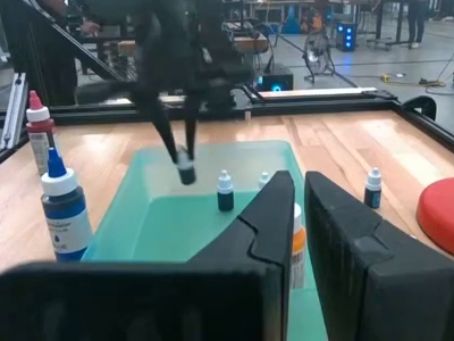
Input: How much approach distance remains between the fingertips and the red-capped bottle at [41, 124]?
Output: 10.2 inches
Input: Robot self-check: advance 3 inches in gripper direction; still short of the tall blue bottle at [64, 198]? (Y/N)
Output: Y
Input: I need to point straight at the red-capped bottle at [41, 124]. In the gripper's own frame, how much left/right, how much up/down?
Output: left 9.4 inches, down 2.5 inches
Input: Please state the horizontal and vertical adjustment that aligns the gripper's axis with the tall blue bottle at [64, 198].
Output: left 6.4 inches, down 3.4 inches
